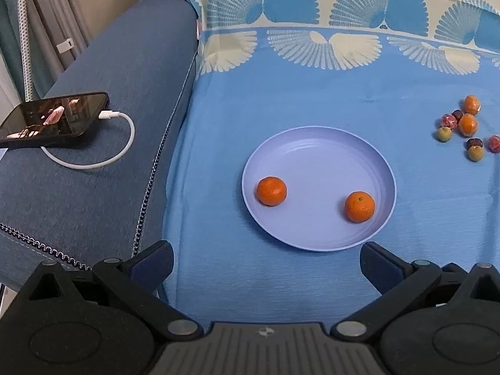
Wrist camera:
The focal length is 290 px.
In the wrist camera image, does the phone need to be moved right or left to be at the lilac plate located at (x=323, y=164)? right
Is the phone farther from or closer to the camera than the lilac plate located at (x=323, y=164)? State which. closer
